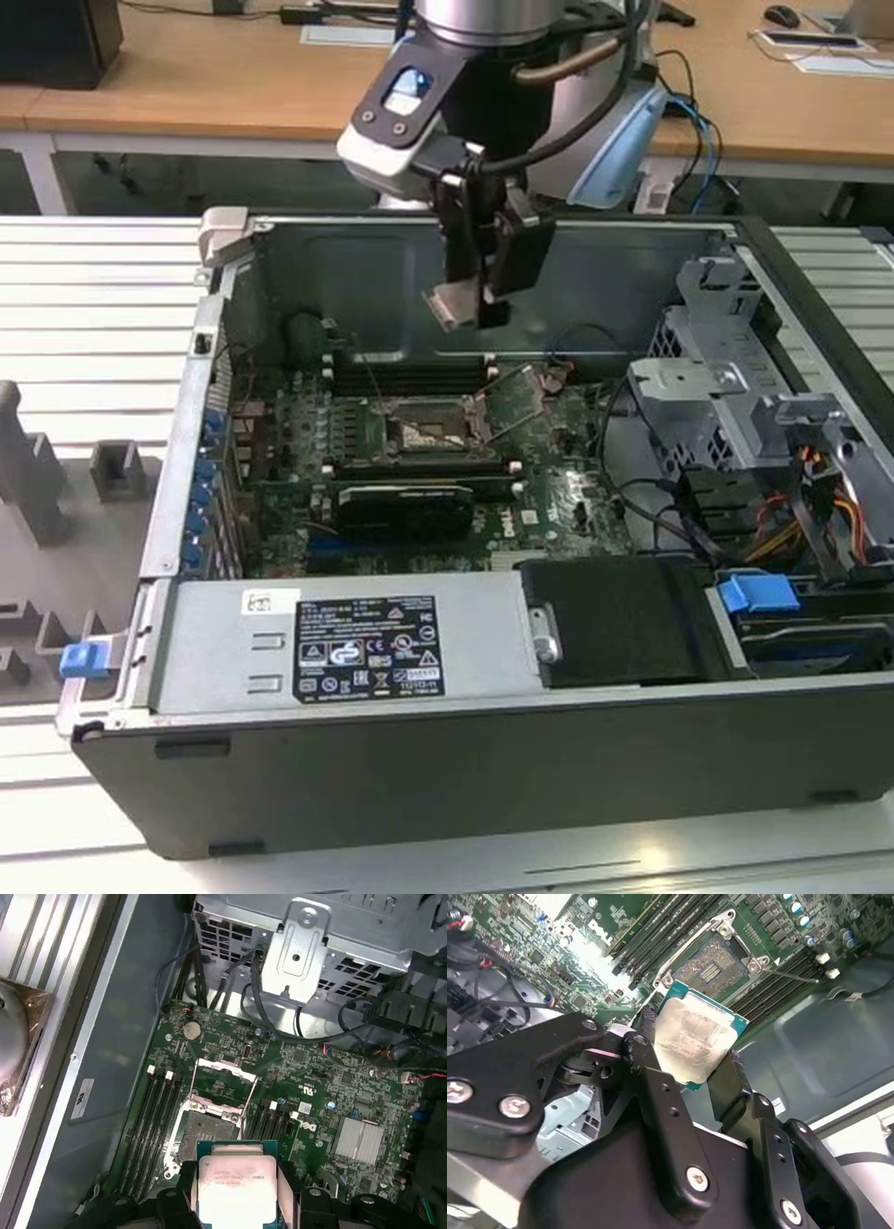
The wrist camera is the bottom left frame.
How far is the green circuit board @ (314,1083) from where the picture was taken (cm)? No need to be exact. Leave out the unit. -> 31
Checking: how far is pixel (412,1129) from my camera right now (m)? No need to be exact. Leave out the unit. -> 0.30
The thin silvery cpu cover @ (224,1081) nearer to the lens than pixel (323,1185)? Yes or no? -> no
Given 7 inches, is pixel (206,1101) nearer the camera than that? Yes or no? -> no
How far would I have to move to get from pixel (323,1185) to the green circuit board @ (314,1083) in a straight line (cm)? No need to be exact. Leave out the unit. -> 11
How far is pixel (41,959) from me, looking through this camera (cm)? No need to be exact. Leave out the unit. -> 35
